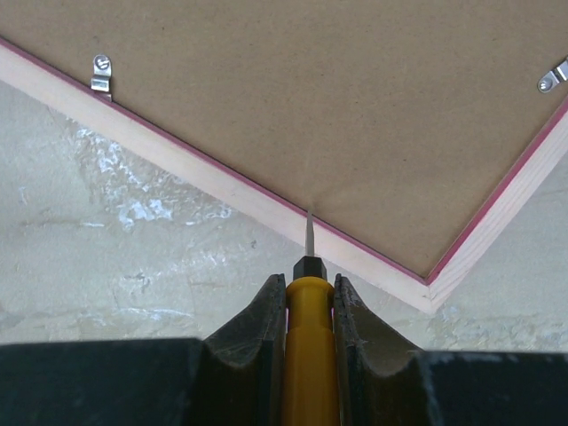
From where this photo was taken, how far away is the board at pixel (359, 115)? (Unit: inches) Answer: Estimated at 7.1in.
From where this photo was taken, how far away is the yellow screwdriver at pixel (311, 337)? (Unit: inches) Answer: Estimated at 4.3in.
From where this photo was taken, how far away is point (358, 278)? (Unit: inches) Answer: Estimated at 8.7in.
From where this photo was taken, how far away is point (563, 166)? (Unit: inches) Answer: Estimated at 7.6in.
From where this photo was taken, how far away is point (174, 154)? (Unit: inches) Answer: Estimated at 7.3in.
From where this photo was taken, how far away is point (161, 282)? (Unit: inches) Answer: Estimated at 9.0in.
